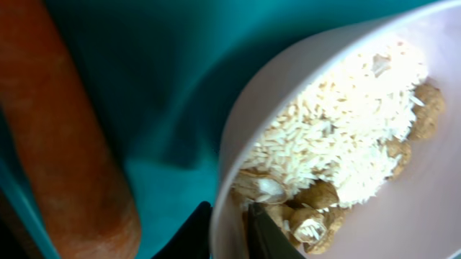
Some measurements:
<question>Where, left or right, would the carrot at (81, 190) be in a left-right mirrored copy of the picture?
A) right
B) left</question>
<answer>A) right</answer>
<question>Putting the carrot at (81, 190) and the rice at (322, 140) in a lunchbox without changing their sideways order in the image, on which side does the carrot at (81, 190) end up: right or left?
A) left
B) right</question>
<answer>A) left</answer>
